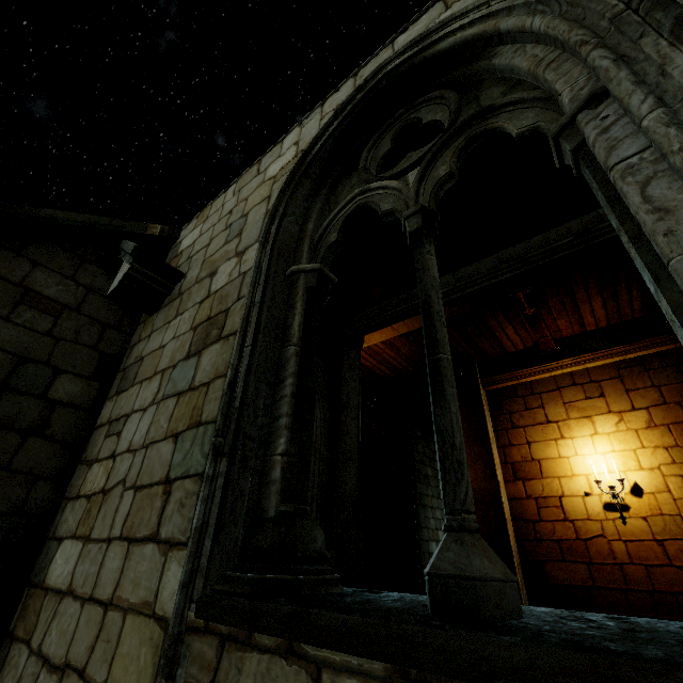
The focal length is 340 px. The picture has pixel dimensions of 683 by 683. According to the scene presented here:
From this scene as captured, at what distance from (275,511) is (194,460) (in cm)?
74

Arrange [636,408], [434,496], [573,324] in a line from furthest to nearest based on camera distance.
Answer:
[434,496], [573,324], [636,408]

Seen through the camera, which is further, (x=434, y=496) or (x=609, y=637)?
(x=434, y=496)

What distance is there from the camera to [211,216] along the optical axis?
4707mm

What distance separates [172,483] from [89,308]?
3034 millimetres

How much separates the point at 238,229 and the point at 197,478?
264cm

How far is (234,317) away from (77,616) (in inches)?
91.4

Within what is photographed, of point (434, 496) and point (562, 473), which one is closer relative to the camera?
point (562, 473)

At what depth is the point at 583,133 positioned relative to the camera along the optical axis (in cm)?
172

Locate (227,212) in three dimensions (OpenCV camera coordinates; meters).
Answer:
(-1.43, -1.62, 4.30)

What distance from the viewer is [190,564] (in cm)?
178

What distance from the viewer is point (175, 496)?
2.21m

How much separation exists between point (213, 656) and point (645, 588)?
712cm

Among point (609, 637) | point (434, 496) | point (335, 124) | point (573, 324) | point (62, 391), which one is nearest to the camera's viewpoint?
point (609, 637)

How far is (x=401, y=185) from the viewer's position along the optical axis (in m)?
2.59

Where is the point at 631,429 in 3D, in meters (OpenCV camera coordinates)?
(5.40, 1.64, 6.36)

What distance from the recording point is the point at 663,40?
4.68 feet

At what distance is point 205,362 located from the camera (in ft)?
9.23

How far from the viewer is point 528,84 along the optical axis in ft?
7.32

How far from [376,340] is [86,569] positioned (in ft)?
17.7

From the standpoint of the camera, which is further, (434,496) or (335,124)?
(434,496)

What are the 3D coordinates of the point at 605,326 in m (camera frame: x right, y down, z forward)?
(5.52, -0.32, 7.14)

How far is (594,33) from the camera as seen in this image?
173 cm
